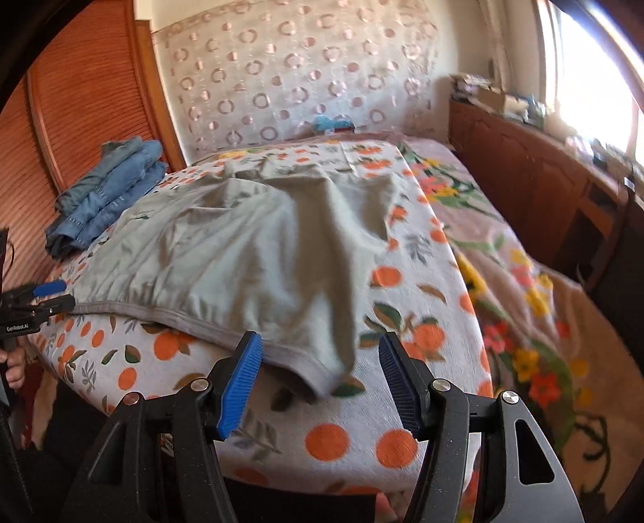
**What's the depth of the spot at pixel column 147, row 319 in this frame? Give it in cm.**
Approximately 16.6 cm.

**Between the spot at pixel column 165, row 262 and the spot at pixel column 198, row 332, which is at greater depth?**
The spot at pixel column 165, row 262.

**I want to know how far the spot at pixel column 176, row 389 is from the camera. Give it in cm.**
Approximately 12.2 cm.

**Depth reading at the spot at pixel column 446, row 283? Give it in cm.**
Approximately 16.1 cm.

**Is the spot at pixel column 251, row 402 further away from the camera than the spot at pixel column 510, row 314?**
No.

